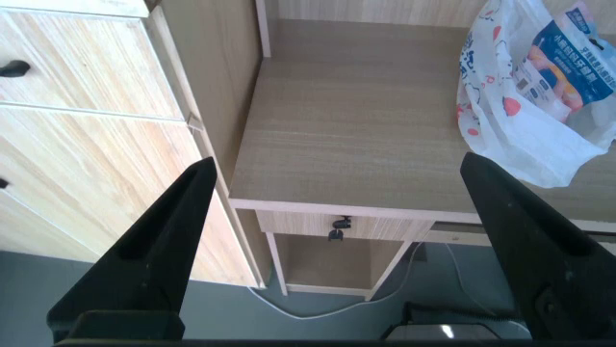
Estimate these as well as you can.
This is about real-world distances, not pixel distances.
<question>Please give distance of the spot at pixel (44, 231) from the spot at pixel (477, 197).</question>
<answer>That's roughly 99.3 cm.</answer>
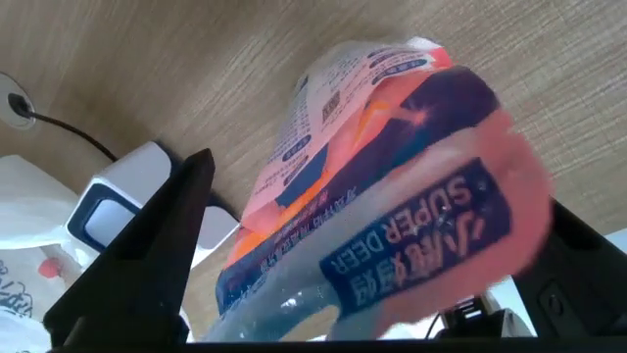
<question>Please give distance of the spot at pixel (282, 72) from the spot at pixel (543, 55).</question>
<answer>That's roughly 15.1 cm.</answer>
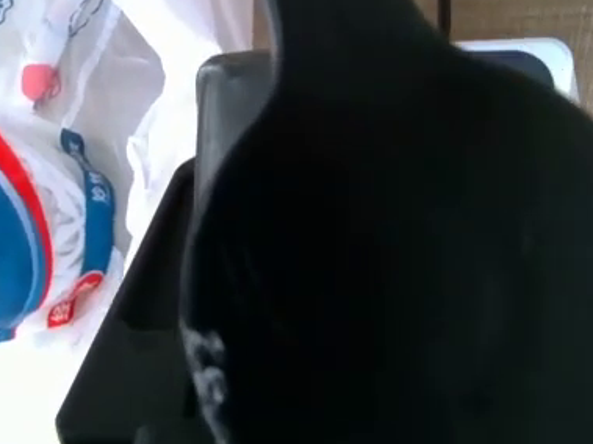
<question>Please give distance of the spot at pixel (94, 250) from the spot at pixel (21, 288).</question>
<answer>That's roughly 4.2 cm.</answer>
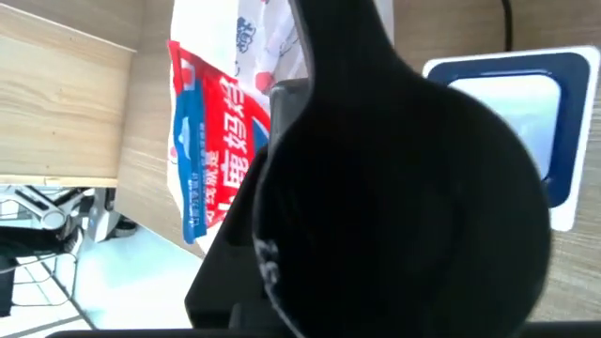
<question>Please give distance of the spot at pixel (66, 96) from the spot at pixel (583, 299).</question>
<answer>That's roughly 72.4 cm.</answer>
